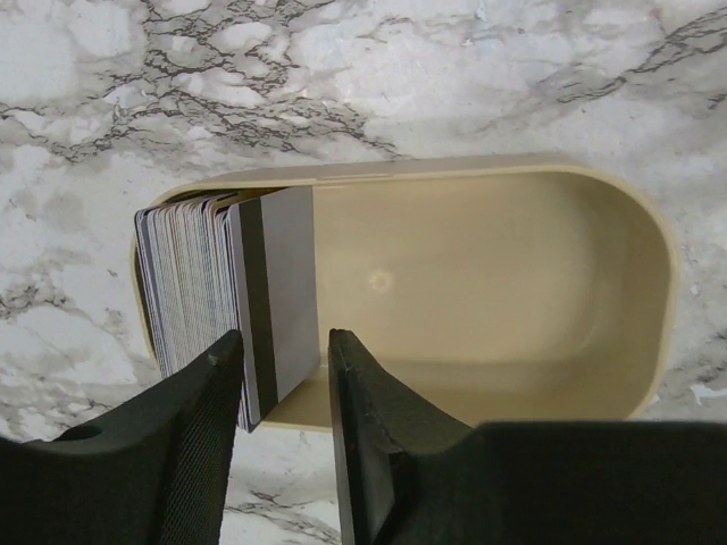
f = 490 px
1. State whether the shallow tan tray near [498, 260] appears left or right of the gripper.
right
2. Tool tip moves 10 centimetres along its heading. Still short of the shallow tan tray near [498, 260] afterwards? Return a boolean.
false
